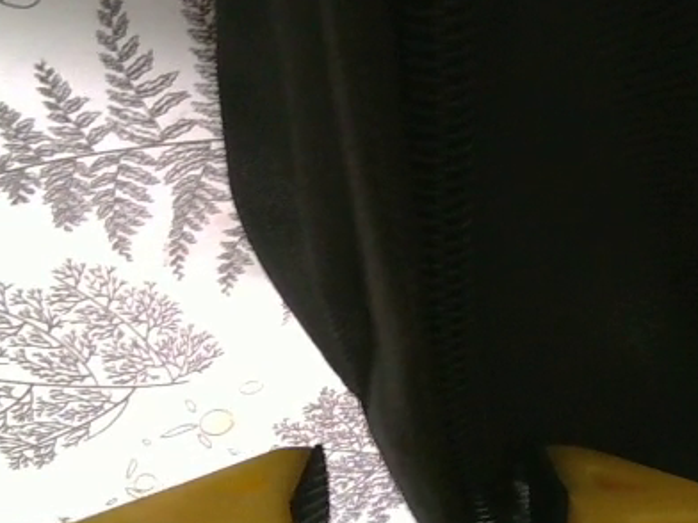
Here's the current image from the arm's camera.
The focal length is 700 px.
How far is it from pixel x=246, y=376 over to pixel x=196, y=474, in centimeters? 3.4 centimeters
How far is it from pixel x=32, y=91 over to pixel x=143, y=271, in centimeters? 4.7 centimeters
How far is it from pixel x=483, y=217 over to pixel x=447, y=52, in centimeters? 1.9 centimeters
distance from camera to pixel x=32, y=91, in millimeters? 147 millimeters
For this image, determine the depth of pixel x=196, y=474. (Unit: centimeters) 20.3 centimeters
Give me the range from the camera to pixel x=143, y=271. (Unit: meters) 0.172 meters
